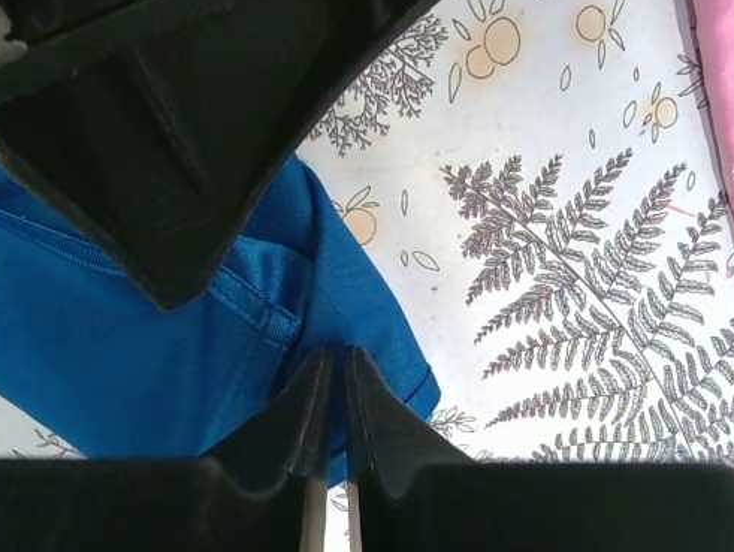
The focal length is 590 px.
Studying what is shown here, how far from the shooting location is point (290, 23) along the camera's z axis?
9.6 cm

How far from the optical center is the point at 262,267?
0.144 meters

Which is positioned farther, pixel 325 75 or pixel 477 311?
pixel 477 311

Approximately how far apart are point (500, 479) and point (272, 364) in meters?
0.120

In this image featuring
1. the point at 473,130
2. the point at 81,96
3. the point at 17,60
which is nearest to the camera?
the point at 17,60

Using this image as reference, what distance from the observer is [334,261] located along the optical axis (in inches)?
5.78

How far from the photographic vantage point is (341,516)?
189mm

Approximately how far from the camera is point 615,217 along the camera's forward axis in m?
0.172

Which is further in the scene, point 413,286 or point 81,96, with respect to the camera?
point 413,286

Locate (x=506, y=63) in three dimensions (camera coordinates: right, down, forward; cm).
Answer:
(3.6, -5.5, 15.3)

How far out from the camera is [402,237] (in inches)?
6.42

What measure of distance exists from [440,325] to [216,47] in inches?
4.17

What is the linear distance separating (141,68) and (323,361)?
0.238 feet

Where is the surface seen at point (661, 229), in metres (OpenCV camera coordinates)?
(0.087, -0.014, 0.176)

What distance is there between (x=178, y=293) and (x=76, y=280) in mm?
26

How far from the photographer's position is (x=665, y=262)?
0.180m

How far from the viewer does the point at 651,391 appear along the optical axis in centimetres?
19.4

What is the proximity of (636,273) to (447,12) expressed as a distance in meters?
0.094

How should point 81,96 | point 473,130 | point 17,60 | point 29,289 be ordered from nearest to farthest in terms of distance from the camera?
point 17,60 < point 81,96 < point 29,289 < point 473,130

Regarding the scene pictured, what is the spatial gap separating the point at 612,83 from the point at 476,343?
0.081m

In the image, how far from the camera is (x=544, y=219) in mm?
169

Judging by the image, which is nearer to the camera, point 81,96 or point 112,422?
point 81,96

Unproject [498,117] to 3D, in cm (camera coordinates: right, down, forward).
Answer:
(3.5, -4.2, 15.7)
